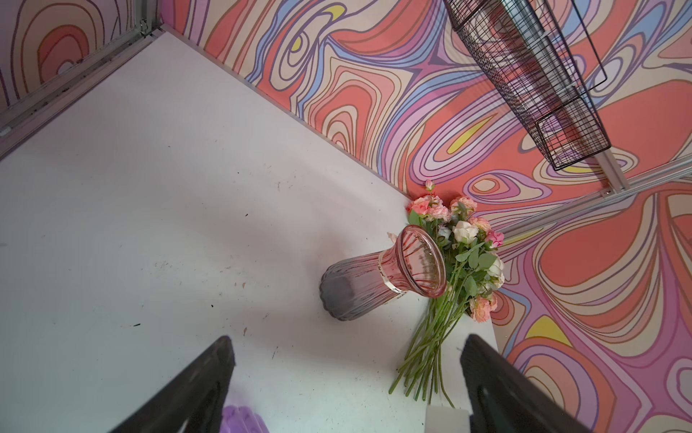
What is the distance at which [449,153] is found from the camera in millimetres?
718

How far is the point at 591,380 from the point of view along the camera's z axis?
0.623m

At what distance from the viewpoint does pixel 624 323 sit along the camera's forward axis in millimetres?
617

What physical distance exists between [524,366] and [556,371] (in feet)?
0.260

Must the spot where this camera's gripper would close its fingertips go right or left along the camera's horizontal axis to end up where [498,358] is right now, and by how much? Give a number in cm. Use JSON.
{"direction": "right", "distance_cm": 4.9}

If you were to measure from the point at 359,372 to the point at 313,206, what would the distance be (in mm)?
319

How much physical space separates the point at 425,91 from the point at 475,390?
2.050 feet

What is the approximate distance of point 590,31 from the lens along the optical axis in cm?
47.7

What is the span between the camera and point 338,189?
61.7 cm

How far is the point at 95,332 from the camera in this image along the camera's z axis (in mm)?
272

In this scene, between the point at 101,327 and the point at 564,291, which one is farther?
the point at 564,291

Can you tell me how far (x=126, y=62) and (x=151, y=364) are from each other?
456 mm

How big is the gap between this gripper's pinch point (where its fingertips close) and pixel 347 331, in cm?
40.4

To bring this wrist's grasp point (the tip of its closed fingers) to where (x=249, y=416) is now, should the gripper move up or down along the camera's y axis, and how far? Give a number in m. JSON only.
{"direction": "down", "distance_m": 0.200}

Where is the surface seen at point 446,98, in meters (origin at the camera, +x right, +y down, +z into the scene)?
(0.244, -0.264, 0.600)

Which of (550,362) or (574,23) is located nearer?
(574,23)

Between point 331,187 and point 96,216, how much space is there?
411 mm

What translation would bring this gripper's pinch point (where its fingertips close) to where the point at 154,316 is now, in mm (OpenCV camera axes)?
(-246, 72, 212)

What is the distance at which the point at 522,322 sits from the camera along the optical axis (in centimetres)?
79.5

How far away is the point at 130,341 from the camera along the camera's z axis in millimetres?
285

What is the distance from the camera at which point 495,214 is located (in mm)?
889

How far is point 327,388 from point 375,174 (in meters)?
0.536

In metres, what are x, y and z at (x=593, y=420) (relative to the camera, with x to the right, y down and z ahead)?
(0.603, 0.478, 0.594)

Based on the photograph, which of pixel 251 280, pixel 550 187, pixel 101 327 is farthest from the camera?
pixel 550 187

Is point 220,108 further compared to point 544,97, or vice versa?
point 544,97

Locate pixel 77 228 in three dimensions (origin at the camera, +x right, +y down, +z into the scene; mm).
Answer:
(-334, 18, 297)

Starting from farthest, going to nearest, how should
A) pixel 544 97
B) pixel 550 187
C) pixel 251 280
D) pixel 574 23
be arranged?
pixel 550 187 → pixel 544 97 → pixel 574 23 → pixel 251 280
